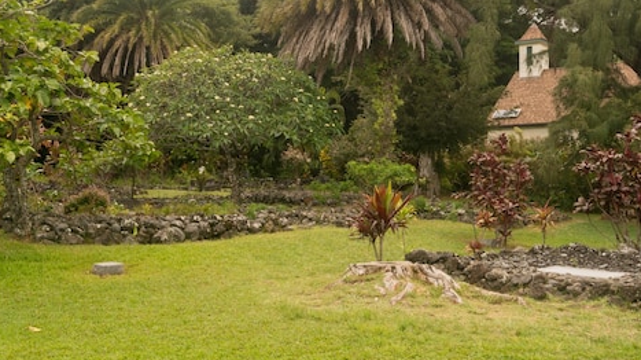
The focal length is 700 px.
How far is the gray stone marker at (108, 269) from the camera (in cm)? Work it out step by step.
Opposite edges: (91, 270), (124, 267)
Actual size parallel to the image plane ≈ 38.0 cm
Size in pixels = √((124 − 91)² + (270 − 267)²) = 33 px
Depth = focal length × actual size / size in pixels = 700 × 38.0 / 33 = 806.1 cm
